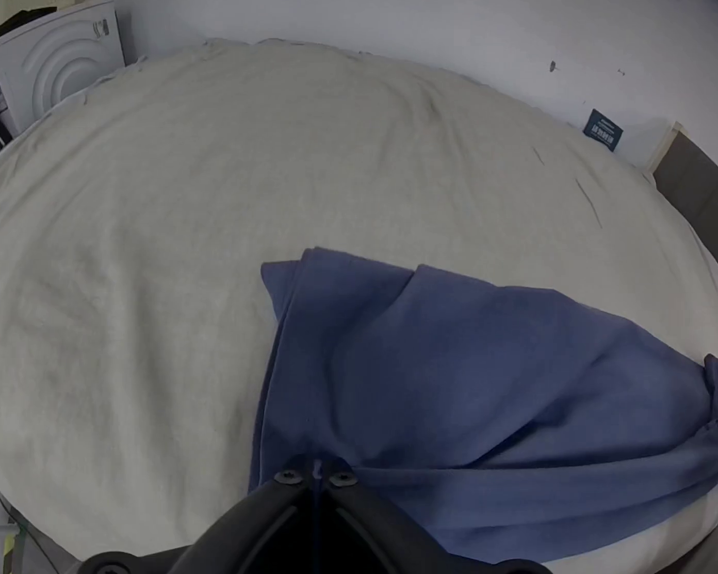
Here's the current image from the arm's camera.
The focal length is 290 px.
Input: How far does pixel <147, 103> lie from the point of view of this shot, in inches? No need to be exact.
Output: 12
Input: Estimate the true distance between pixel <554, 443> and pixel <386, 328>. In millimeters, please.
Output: 121
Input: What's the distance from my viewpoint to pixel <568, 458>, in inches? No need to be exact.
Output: 5
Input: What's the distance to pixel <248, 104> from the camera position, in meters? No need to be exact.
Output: 0.30
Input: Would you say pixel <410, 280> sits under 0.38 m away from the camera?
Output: yes
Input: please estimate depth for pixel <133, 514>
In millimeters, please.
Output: 73
